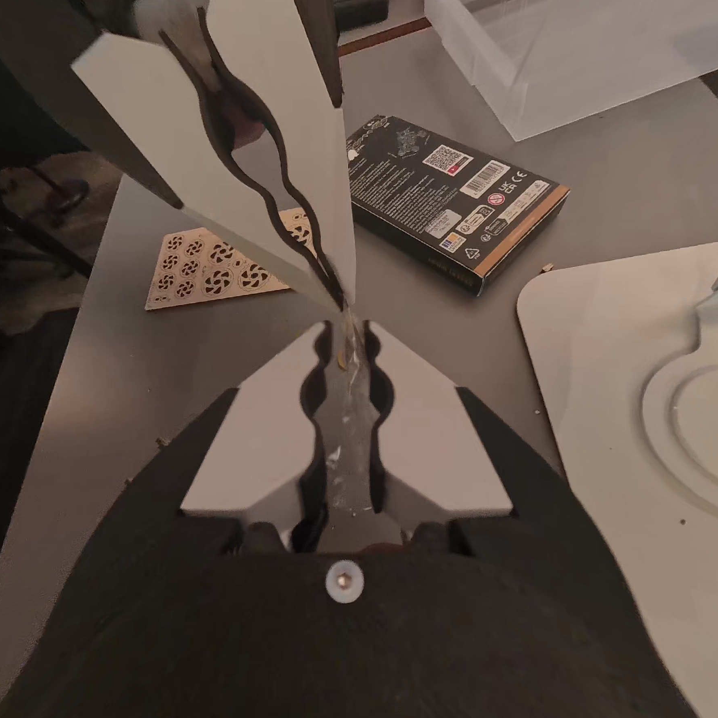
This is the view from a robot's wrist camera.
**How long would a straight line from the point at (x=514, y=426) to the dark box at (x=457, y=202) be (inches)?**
6.3 inches

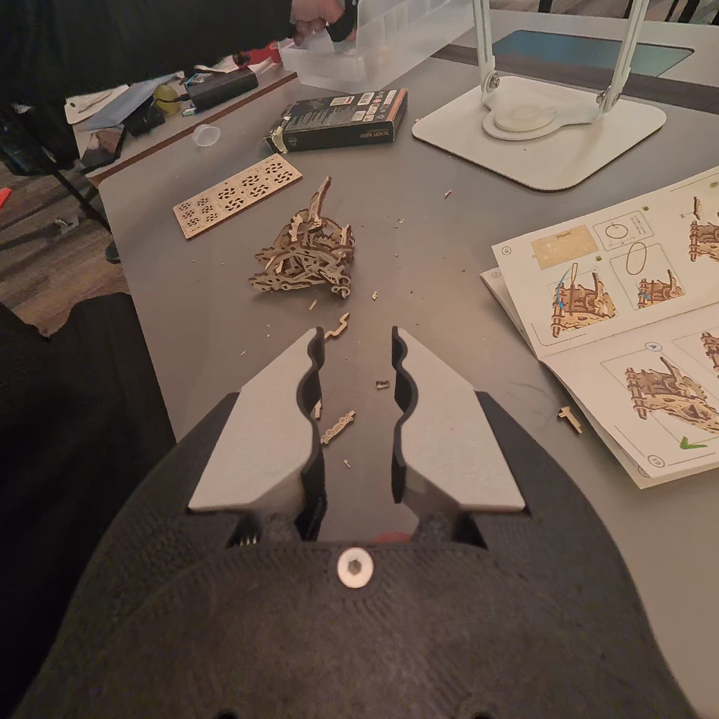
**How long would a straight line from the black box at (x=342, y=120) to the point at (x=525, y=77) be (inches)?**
10.0 inches

